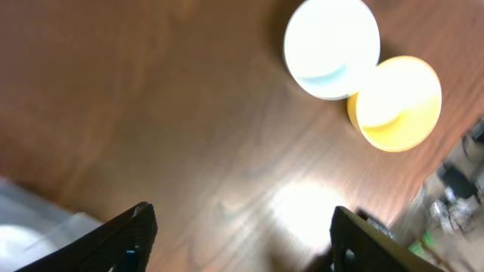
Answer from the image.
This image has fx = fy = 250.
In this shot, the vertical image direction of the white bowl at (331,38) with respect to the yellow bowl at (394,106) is up.
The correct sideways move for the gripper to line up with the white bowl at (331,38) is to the right.
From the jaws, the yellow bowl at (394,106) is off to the right as seen in the photo.
